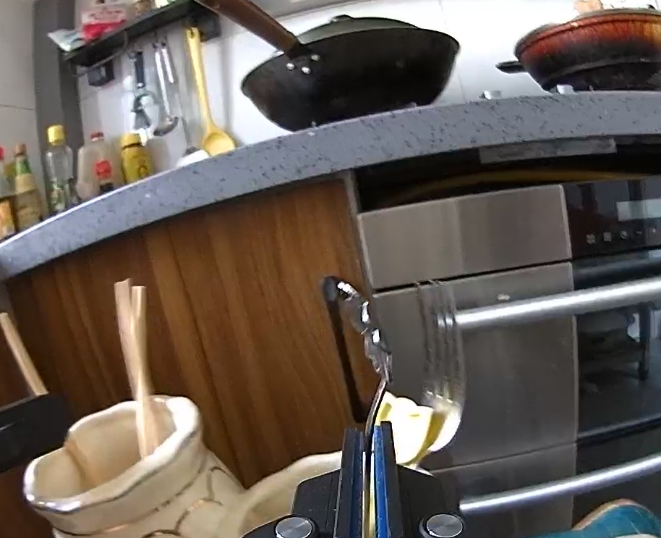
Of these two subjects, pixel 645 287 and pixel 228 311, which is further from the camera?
pixel 228 311

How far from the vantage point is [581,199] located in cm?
37.9

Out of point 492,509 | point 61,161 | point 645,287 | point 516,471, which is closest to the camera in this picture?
point 645,287

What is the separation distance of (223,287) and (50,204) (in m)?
0.616

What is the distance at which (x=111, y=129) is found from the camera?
3.278 feet

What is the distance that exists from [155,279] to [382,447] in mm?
400

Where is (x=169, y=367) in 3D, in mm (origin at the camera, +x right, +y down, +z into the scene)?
(-180, 104, 463)

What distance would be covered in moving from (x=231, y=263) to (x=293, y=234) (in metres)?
0.070

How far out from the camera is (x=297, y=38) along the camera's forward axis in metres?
0.516

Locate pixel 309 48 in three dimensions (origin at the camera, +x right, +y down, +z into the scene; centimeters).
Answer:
(-3.3, -29.2, 53.7)

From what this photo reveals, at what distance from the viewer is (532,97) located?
34.5 cm

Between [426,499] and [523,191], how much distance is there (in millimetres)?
364

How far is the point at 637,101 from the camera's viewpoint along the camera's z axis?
0.328m

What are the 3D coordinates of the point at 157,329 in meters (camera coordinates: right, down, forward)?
(-0.189, 0.060, 0.457)

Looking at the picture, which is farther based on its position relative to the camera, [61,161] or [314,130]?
[61,161]

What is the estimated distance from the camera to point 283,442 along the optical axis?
0.460 metres

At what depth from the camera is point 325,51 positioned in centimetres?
54.2

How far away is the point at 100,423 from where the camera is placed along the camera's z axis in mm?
180

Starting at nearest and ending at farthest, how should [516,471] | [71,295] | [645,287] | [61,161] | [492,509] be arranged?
[645,287] < [492,509] < [516,471] < [71,295] < [61,161]

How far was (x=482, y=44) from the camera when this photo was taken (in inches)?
34.23

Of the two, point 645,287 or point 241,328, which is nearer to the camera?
point 645,287

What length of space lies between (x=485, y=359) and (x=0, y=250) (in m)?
0.578

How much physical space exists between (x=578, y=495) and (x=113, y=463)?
484mm
